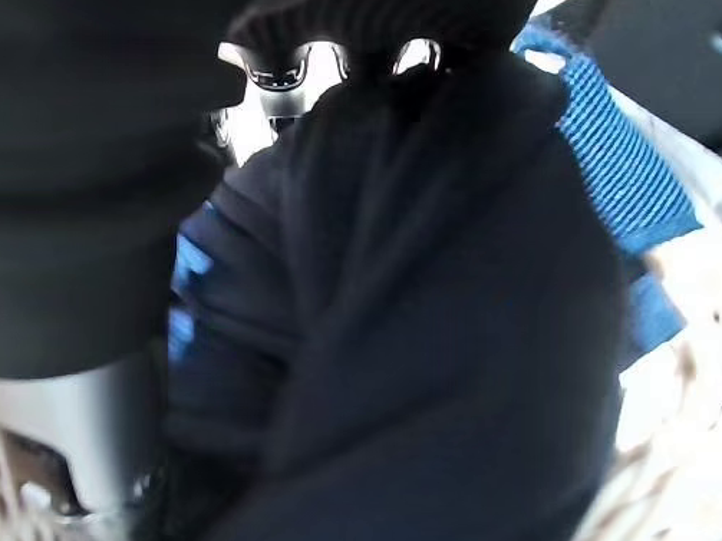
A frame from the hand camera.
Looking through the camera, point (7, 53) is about 39 mm away.
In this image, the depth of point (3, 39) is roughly 38 mm.
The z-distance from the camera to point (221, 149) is 64 mm.
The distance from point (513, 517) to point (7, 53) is 110 mm.
